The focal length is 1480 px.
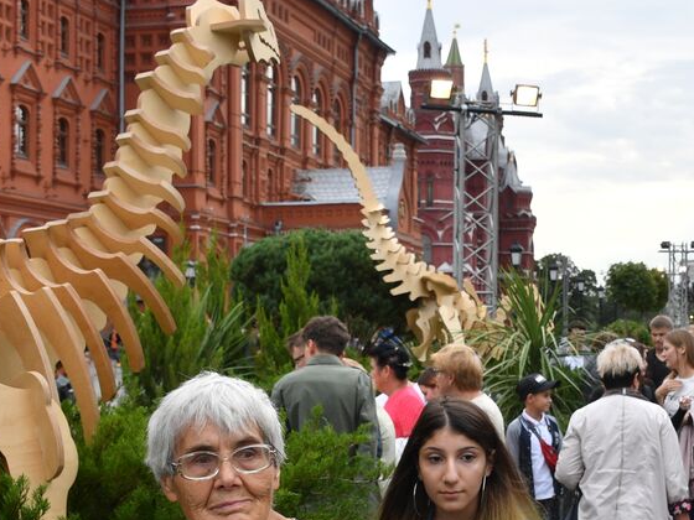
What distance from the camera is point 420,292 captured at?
19.7 m

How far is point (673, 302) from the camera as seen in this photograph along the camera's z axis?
6747 centimetres

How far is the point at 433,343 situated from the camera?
18.9 m

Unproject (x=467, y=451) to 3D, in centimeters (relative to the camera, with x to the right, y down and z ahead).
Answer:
(31, 49, 374)

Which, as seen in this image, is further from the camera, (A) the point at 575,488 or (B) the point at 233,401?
(A) the point at 575,488

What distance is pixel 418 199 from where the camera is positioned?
260ft

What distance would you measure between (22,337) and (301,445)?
117cm

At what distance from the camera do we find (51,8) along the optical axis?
4430cm

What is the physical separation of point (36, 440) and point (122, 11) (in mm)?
44465

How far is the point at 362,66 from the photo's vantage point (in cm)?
6717

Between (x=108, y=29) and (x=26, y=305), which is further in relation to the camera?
(x=108, y=29)

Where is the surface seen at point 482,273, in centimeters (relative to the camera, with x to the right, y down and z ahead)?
(326, 31, 3559)

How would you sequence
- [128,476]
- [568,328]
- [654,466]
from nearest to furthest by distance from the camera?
[128,476]
[654,466]
[568,328]

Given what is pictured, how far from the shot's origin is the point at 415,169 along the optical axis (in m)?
74.6

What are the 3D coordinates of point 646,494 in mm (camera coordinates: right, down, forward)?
(1495, 1175, 7248)

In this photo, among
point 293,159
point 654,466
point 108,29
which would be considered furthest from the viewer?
point 293,159

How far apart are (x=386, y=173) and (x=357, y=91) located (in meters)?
6.75

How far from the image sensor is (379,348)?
365 inches

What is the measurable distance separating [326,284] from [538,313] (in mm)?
30332

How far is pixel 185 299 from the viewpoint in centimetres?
912

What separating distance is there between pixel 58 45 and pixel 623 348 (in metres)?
38.9

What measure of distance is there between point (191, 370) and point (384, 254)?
11108 millimetres

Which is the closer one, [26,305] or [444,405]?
[444,405]
